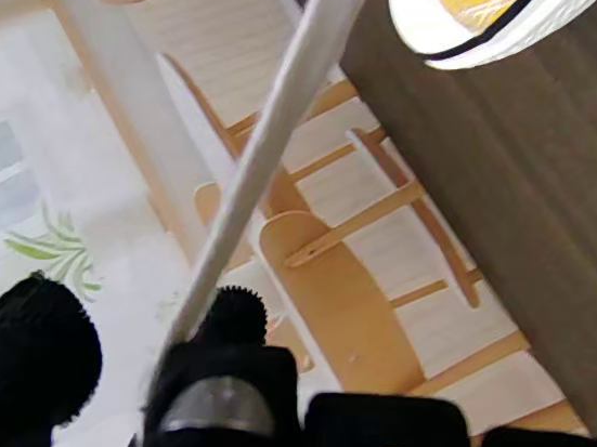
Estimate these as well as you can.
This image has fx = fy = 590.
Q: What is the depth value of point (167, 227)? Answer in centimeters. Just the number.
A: 36.8
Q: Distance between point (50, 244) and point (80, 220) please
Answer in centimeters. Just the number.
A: 2.4
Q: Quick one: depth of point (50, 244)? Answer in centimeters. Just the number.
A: 36.1
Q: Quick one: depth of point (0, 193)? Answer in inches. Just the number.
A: 14.6
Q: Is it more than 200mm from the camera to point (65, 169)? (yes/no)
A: Yes
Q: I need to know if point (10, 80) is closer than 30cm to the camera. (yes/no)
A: No
